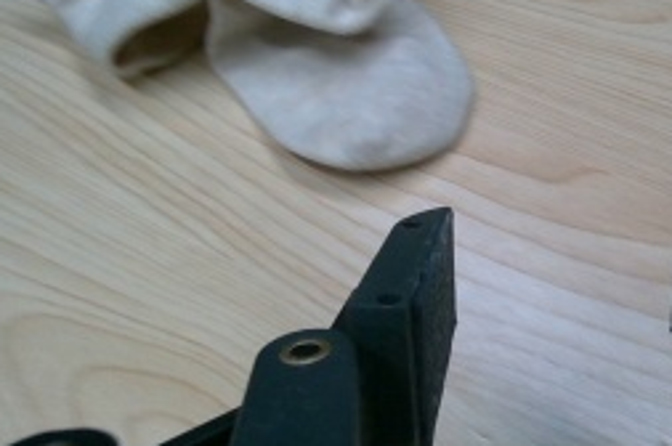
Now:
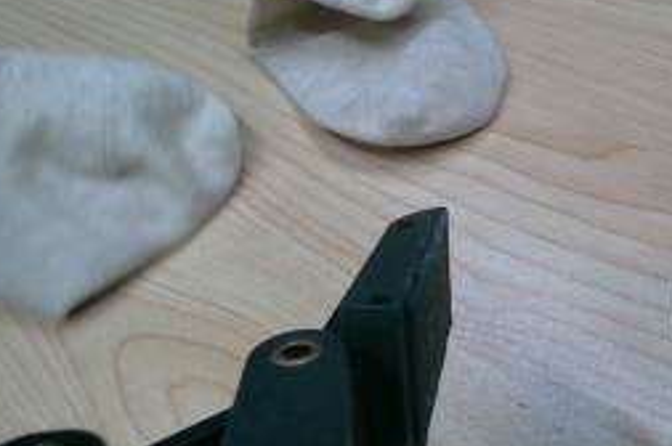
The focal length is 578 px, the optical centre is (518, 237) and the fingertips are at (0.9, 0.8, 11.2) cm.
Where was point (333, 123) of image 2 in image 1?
[297, 145]
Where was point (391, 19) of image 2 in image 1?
[355, 34]
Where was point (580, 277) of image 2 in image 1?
[542, 304]
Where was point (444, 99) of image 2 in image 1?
[410, 123]
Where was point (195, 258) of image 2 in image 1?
[154, 285]
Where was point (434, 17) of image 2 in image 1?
[398, 34]
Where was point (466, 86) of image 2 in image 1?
[431, 109]
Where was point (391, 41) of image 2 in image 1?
[355, 58]
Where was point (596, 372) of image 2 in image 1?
[558, 402]
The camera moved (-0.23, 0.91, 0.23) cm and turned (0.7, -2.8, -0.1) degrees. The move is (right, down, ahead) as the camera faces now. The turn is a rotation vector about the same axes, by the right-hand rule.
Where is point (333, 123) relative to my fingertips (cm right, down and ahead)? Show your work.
Same point in image 1: (297, 145)
Lens distortion: small
With the camera's turn undone = (297, 145) rotated by (-0.7, 2.8, 0.1) degrees = (329, 153)
Parallax in y = 153 - 123 = 30 px
Pixels from centre = 153 - 237 = -84 px
Depth = (focal length · move down - pixels from centre · move ahead) / parallax = (578 · 0.91 - (-84) · 0.23) / 30 = (525.98 - (-19.32)) / 30 = 545.3 / 30 = 18.2 cm
Right of the camera = (x - centre x) · depth / focal length = (333 - 518) · 18.2 / 578 = -5.8 cm
Down from the camera = (y - centre y) · depth / focal length = (123 - 237) · 18.2 / 578 = -3.6 cm
Offset = (right, down, depth) - fingertips = (-5.8, -3.6, 18.2) - (0.9, 0.8, 11.2) = (-6.7, -4.4, 7.0) cm
Would the fingertips close on that exact spot? no
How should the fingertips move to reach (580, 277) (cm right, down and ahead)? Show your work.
Same point in image 1: (542, 304)
Lens distortion: small
With the camera's turn undone = (542, 304) rotated by (-0.7, 2.8, 0.1) degrees = (570, 311)
Parallax in y = 311 - 277 = 34 px
Pixels from centre = 311 - 237 = 74 px
Depth = (focal length · move down - pixels from centre · move ahead) / parallax = (578 · 0.91 - 74 · 0.23) / 34 = (525.98 - 17.02) / 34 = 508.96 / 34 = 15.0 cm
Right of the camera = (x - centre x) · depth / focal length = (580 - 518) · 15.0 / 578 = 1.6 cm
Down from the camera = (y - centre y) · depth / focal length = (277 - 237) · 15.0 / 578 = 1.0 cm
Offset = (right, down, depth) - fingertips = (1.6, 1.0, 15.0) - (0.9, 0.8, 11.2) = (0.7, 0.2, 3.8) cm
Would the fingertips close on that exact spot? no
